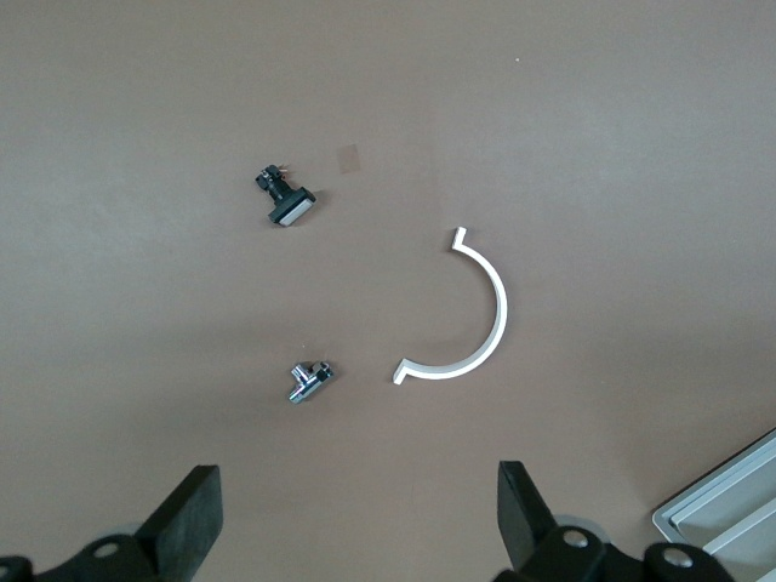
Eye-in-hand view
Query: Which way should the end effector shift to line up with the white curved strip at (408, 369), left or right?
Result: Right, no doubt.
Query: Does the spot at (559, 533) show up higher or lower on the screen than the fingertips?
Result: The spot at (559, 533) is lower in the frame.
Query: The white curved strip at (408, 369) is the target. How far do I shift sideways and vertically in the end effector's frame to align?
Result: Move 2.8 cm right and 5.6 cm down.
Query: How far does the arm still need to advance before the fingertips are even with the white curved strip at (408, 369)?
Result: Still 37.8 cm.
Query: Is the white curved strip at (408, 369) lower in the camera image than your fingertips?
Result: No.
